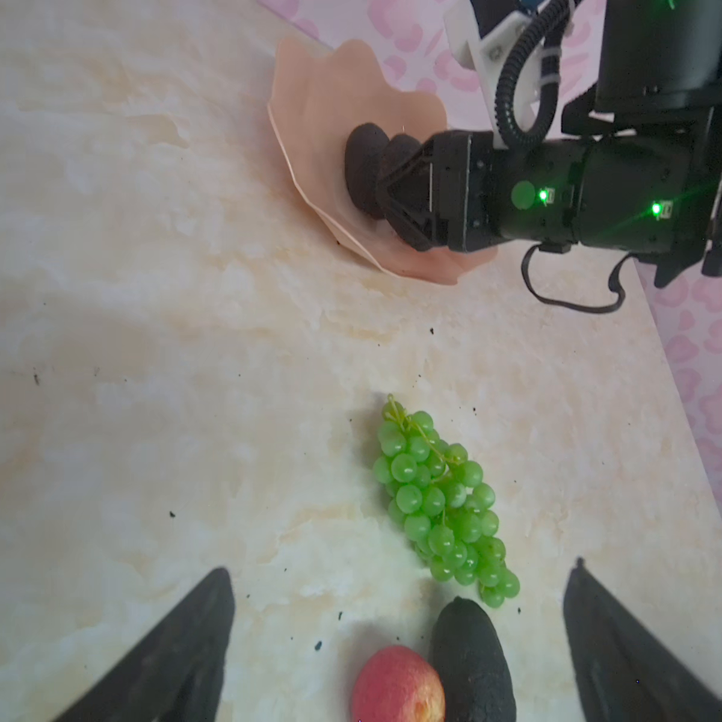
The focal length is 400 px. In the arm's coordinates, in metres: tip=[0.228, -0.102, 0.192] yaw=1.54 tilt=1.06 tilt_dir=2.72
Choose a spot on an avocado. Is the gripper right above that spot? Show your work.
Avocado: at (468, 660)
Going straight down, the gripper lands at: (205, 589)
Error right in the picture ≈ 0.159 m
Error up in the picture ≈ -0.039 m
Picture right, in the arm's axes = (cos(yaw), sin(yaw)) = (cos(1.54), sin(1.54)) = (0.031, 1.000)
Picture up, in the arm's axes = (-sin(yaw), cos(yaw)) = (-1.000, 0.031)
Move = error right · picture right + error up · picture up = 0.159 · (0.031, 1.000) + (-0.039) · (-1.000, 0.031) = (0.044, 0.158) m
Goal = tip + move = (0.228, -0.102) + (0.044, 0.158) = (0.272, 0.056) m
Distance to move = √(0.044² + 0.158²) = 0.164 m
Lined up (within 0.02 m)? 0.164 ≥ 0.02, so no
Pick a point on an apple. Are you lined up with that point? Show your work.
Apple: at (396, 685)
Going straight down, the gripper lands at: (205, 589)
Error right in the picture ≈ 0.104 m
Error up in the picture ≈ -0.047 m
Picture right, in the arm's axes = (cos(yaw), sin(yaw)) = (cos(1.54), sin(1.54)) = (0.031, 1.000)
Picture up, in the arm's axes = (-sin(yaw), cos(yaw)) = (-1.000, 0.031)
Move = error right · picture right + error up · picture up = 0.104 · (0.031, 1.000) + (-0.047) · (-1.000, 0.031) = (0.050, 0.103) m
Goal = tip + move = (0.228, -0.102) + (0.050, 0.103) = (0.278, 0.001) m
Distance to move = √(0.050² + 0.103²) = 0.114 m
Lined up (within 0.02 m)? 0.114 ≥ 0.02, so no
